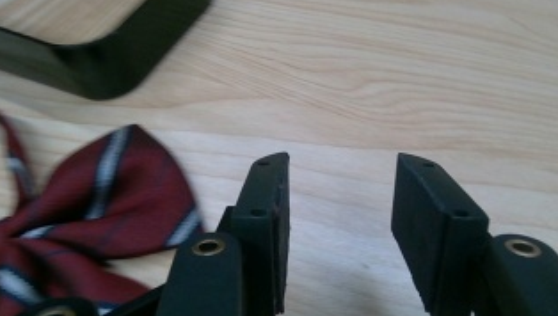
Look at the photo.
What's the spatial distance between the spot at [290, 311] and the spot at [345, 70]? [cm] Somewhere around 11.2 cm.
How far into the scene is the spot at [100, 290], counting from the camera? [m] Looks like 0.122 m.
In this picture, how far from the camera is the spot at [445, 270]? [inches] Estimated at 2.9 in.
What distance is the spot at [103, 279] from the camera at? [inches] It's roughly 4.9 in from the lens.
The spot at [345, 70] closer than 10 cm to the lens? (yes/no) no
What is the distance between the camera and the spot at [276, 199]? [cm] About 8.1 cm from the camera.
